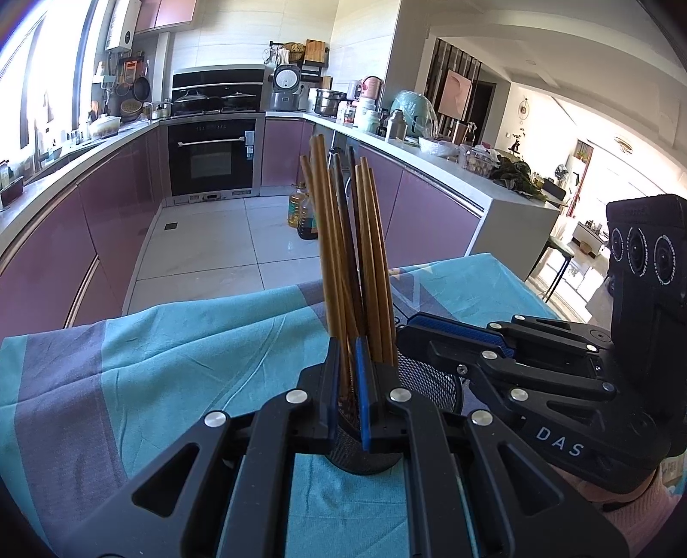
* **depth at pixel (272, 279):** 146 centimeters
* **pixel (172, 203) distance from lens:** 194 centimeters
* **depth at pixel (226, 140):** 183 centimeters
* **pixel (296, 157) depth value:** 220 centimeters
* **distance from camera to pixel (457, 117):** 255 centimeters
* **pixel (256, 320) z distance from camera:** 28 centimeters
* **pixel (313, 442) z-depth:** 7 centimeters
